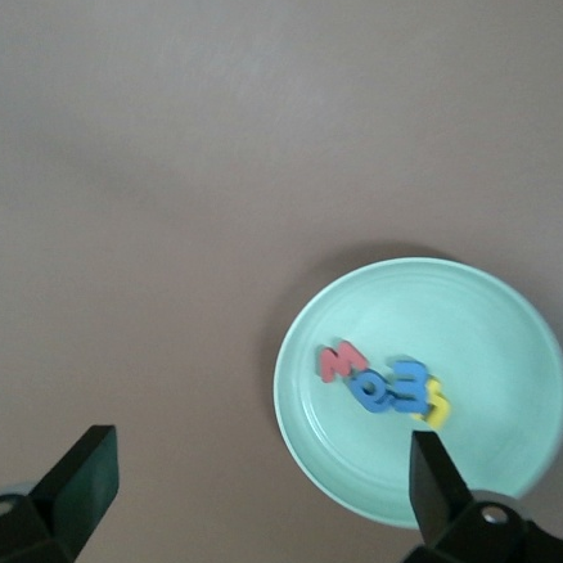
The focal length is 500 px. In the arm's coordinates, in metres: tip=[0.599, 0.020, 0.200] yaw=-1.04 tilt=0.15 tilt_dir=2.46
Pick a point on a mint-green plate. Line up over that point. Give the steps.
Mint-green plate: at (447, 315)
Where the gripper would land: (319, 314)
Gap right in the picture ≈ 0.090 m
Gap up in the picture ≈ -0.002 m
Picture right, in the arm's axes = (cos(yaw), sin(yaw)) = (cos(-1.04), sin(-1.04)) = (0.506, -0.862)
Picture up, in the arm's axes = (-sin(yaw), cos(yaw)) = (0.862, 0.506)
Move = gap right × picture right + gap up × picture up = 0.090 × (0.506, -0.862) + (-0.002) × (0.862, 0.506) = (0.044, -0.079) m
Goal = tip + move = (0.599, 0.020) + (0.044, -0.079) = (0.643, -0.059) m
Distance to move = √(0.044² + (-0.079)²) = 0.090 m
Lined up before moving (within 0.02 m)? 0.090 ≥ 0.02, so no
